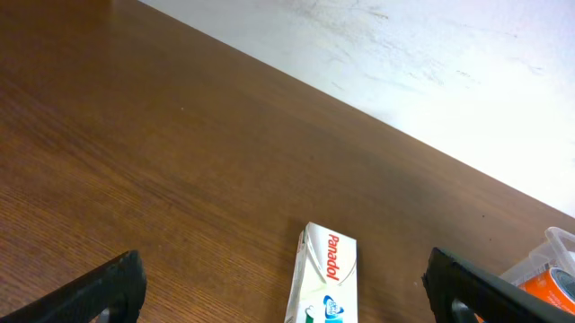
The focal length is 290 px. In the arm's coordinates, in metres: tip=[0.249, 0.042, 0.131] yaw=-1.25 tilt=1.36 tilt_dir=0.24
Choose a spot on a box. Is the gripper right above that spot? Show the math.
Box: pixel (322, 301)
Going straight down, the gripper lands: below the picture
Error right in the picture ≈ 0.074 m
Error up in the picture ≈ 0.054 m
Picture right, in the arm's axes = (cos(yaw), sin(yaw)) = (cos(-1.25), sin(-1.25)) = (0.315, -0.949)
Picture up, in the arm's axes = (-sin(yaw), cos(yaw)) = (0.949, 0.315)
Move = error right * picture right + error up * picture up = 0.074 * (0.315, -0.949) + 0.054 * (0.949, 0.315) = (0.075, -0.053) m
Target = tip + move = (0.249, 0.042) + (0.075, -0.053) = (0.324, -0.011) m
Length of the move = sqrt(0.075^2 + (-0.053)^2) = 0.092 m
Lined up (within 0.02 m)? 0.092 >= 0.02, so no
